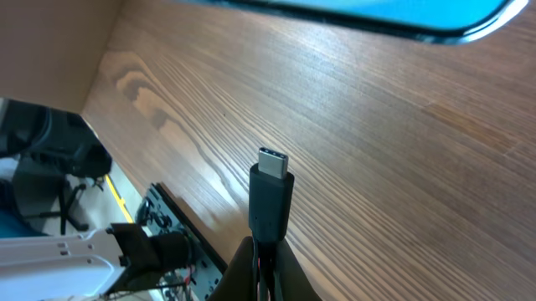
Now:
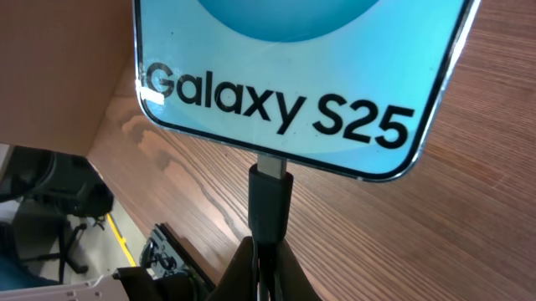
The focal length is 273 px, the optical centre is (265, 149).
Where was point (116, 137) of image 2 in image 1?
[111, 94]
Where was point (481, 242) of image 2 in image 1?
[484, 210]
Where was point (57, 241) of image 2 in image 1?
[57, 200]
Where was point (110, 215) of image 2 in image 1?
[108, 176]
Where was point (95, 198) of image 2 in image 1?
[94, 159]
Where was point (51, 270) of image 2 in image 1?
[53, 227]
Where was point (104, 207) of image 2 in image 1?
[102, 168]
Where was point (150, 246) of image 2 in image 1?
[145, 204]
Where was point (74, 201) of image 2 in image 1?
[72, 161]
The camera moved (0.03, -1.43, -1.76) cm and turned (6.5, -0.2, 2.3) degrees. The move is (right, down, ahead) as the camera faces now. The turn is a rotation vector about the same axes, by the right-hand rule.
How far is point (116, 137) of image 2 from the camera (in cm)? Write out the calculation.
In image 1: (111, 94)
Lens distortion: small
With the camera's turn undone = (111, 94) rotated by (-6.5, 0.2, -2.3) degrees = (113, 132)
Parallax in y = 132 - 137 = -5 px, too small to triangulate
Depth by eye ≈ 71.3 cm
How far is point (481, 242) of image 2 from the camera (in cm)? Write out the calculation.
In image 1: (484, 210)
Lens distortion: small
With the camera's turn undone = (484, 210) rotated by (-6.5, 0.2, -2.3) degrees = (495, 234)
Parallax in x = 495 - 481 = 14 px
Pixels from centre = 495 - 265 = 230 px
Depth = (focal length × move right - pixels from centre × move ahead) / parallax = (273 × 0.03 - 230 × (-1.76)) / 14 = (8.19 - (-404.8)) / 14 = 412.99 / 14 = 29.5 cm
